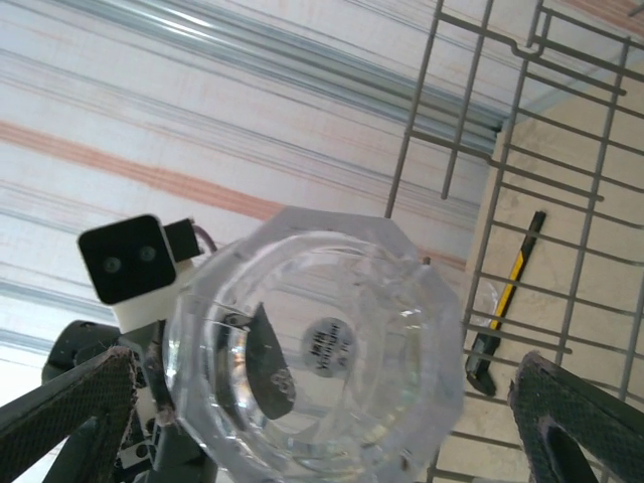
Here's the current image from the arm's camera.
Depth-wise, the spot at pixel x=594, y=446 or the spot at pixel x=387, y=22: which comes first?
the spot at pixel x=594, y=446
How distant is the spot at pixel x=387, y=22 from the spot at pixel x=287, y=175?
approximately 10.6 inches
The spot at pixel x=548, y=321 vs the spot at pixel x=287, y=175: is the first one nearer the camera?
yep
For the log: distance between the spot at pixel x=246, y=78 and the spot at pixel x=151, y=321?
approximately 21.0 inches
Given 5.2 inches, is the spot at pixel x=151, y=321 nearer the camera than that?
nope
Roughly how far is the spot at pixel x=594, y=446 from the spot at pixel x=467, y=239 in the actual scene?
approximately 26.3 inches
Give the depth of the spot at pixel x=467, y=239 relative to the camera.
approximately 27.6 inches
